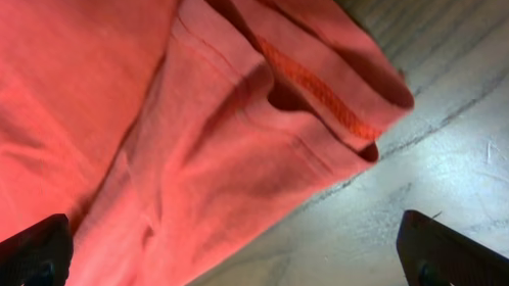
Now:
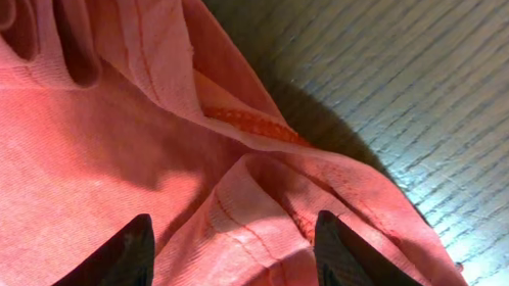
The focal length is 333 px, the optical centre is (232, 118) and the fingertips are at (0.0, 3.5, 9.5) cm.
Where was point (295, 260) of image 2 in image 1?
[257, 80]
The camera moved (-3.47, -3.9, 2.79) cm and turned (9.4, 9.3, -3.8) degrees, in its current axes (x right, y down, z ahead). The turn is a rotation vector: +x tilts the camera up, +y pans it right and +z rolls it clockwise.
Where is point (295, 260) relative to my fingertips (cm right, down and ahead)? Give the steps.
Same point in image 1: (257, 80)
Lens distortion: small
Without the rotation = (257, 80) rotated by (-9.4, -9.3, 3.8) degrees = (203, 135)
Disparity in y = 135 - 260 = -125 px
Pixels from centre = 135 - 118 = 17 px
Depth = (focal length * move down - pixels from centre * move ahead) / disparity = (333 * (-3.9) - 17 * 2.79) / (-125) = (-1298.7 - 47.43) / (-125) = -1346.13 / (-125) = 10.8 cm
Right of the camera = (x - centre x) * depth / focal length = (295 - 232) * 10.8 / 333 = 2.0 cm
Down from the camera = (y - centre y) * depth / focal length = (260 - 118) * 10.8 / 333 = 4.6 cm
Offset = (right, down, depth) - fingertips = (2.0, 4.6, 10.8) - (0.0, 3.5, 9.5) = (2.0, 1.1, 1.3) cm
Between the fingers? maybe
